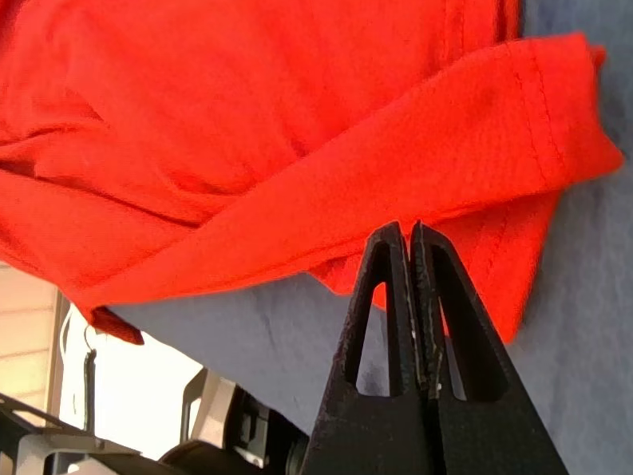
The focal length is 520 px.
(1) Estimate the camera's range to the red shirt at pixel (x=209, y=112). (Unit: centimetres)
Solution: approx. 27.6 centimetres
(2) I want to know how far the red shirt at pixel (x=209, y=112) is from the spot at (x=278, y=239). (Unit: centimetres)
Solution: approx. 9.4 centimetres
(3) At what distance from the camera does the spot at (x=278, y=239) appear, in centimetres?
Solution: approx. 22.1 centimetres
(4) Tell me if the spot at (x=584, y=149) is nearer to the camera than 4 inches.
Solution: nope
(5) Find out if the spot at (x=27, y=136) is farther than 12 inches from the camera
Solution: yep
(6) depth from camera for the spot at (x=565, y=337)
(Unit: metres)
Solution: approx. 0.173 metres
